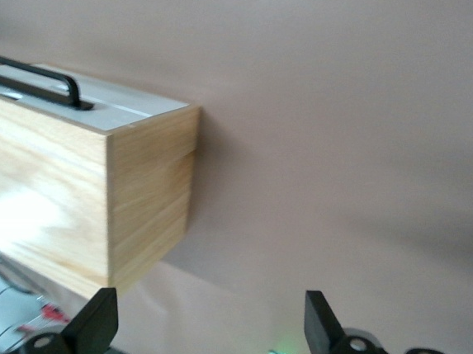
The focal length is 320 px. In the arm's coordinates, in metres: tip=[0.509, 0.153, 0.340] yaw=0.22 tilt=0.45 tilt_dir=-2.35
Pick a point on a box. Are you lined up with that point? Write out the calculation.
Box: at (68, 188)
Going straight down, the gripper lands at: (313, 144)
Error right in the image: about -0.252 m
Error up in the image: about -0.025 m
Image right, in the arm's axes = (cos(yaw), sin(yaw)) = (cos(0.22), sin(0.22)) = (0.976, 0.218)
Image up, in the arm's axes = (-sin(yaw), cos(yaw)) = (-0.218, 0.976)
Move = error right * image right + error up * image up = -0.252 * (0.976, 0.218) + (-0.025) * (-0.218, 0.976) = (-0.241, -0.079) m
New position = tip + move = (0.509, 0.153) + (-0.241, -0.079) = (0.268, 0.074) m
Length of the move = sqrt((-0.241)^2 + (-0.079)^2) = 0.254 m
Lined up (within 0.02 m)? 0.254 >= 0.02, so no
